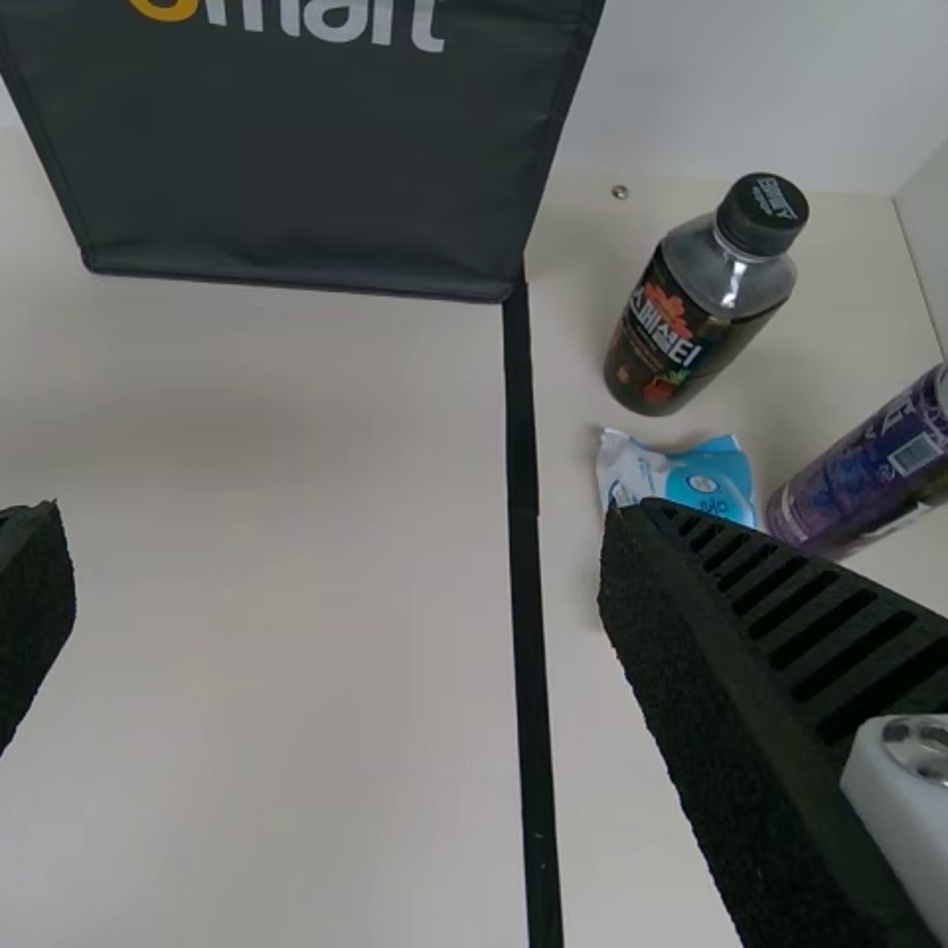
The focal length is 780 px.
If the black strip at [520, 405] is dragged toward the bottle at [717, 277], which side of the black strip leads, left or right?
A) right
B) left
Answer: A)
Would lifting the bottle at [717, 277] straight up in the picture leave it on the right side of the image?
A) no
B) yes
Answer: B)
If you cropped inward from the left edge of this photo, which would be cut off first, the packet at [704, 478] or the black strip?
A) the black strip
B) the packet
Answer: A)
